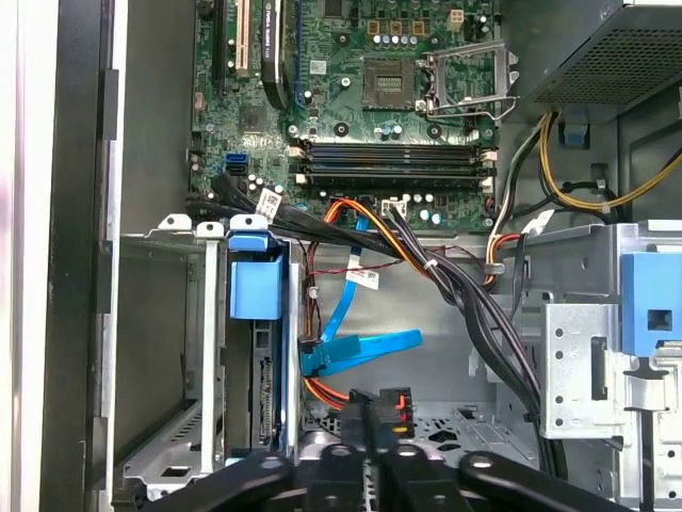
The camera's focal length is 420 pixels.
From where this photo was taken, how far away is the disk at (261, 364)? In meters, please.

0.199 meters

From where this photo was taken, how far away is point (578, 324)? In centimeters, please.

19.0 centimeters

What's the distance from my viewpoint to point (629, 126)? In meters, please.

0.340 meters

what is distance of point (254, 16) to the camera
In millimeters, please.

339 millimeters

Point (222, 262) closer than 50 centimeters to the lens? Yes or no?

yes

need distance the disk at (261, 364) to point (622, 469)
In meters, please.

0.174 meters

